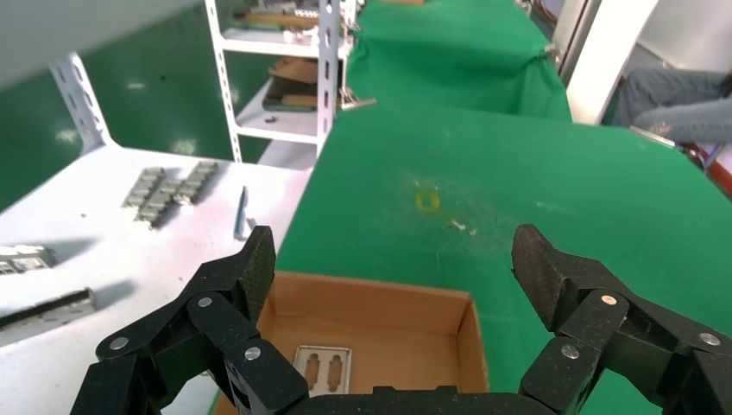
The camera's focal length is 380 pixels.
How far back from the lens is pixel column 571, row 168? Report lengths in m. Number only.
0.588
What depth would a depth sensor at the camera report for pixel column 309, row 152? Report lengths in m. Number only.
1.844
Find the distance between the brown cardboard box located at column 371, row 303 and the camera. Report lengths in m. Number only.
0.329
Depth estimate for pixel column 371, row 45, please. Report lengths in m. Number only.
1.115
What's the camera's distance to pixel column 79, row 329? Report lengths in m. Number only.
0.448
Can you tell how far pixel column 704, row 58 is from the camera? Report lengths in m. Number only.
2.286
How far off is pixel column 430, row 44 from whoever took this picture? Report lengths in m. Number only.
1.097
